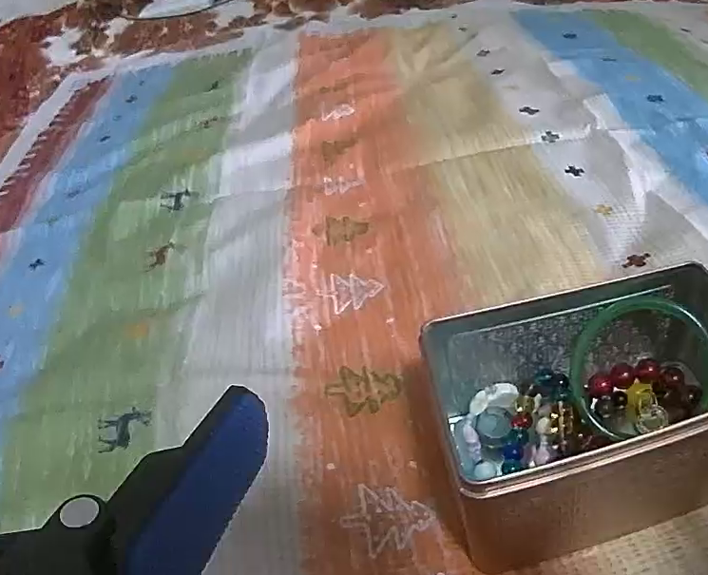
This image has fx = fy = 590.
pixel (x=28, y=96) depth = 0.778 m
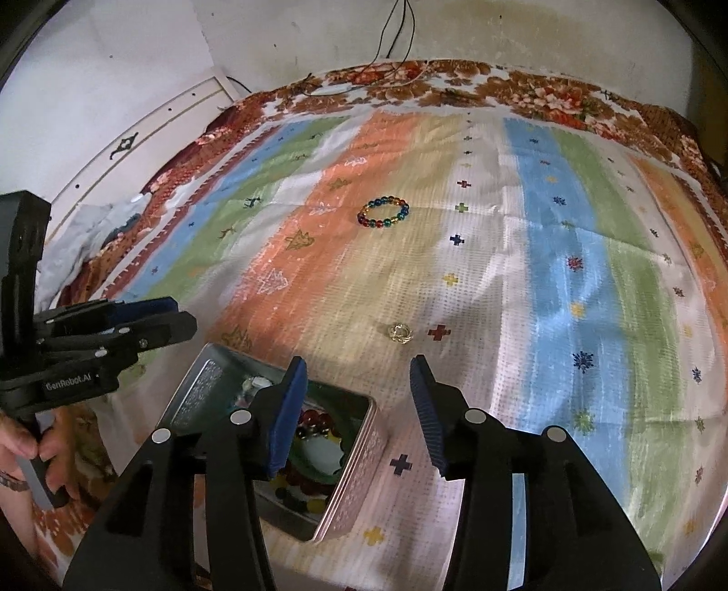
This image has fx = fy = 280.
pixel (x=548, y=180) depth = 0.328 m
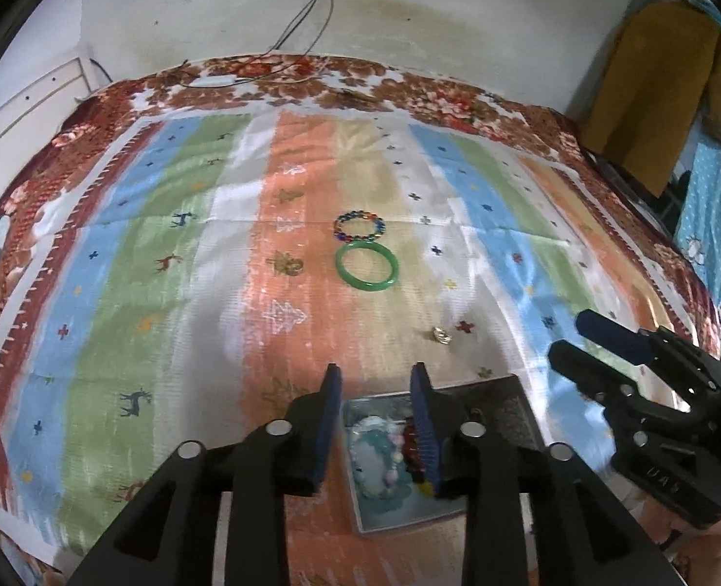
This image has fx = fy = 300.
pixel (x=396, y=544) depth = 0.163 m
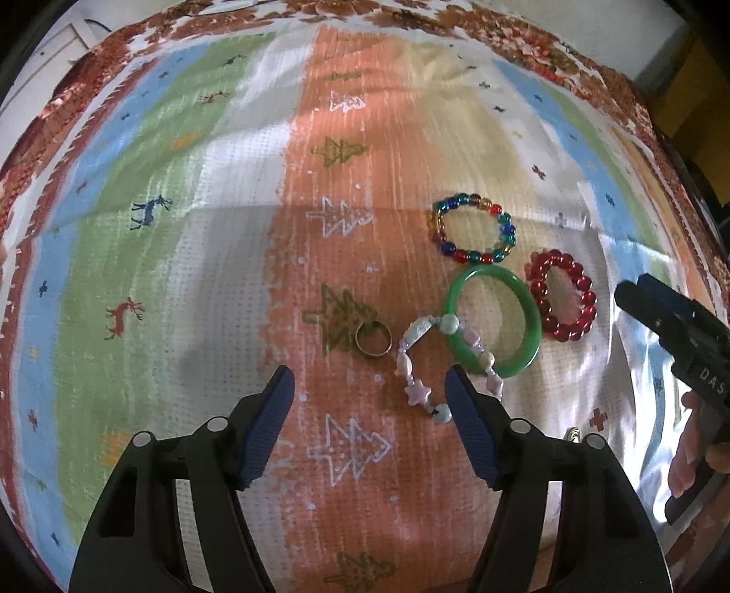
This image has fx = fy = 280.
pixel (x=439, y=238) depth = 0.177 m
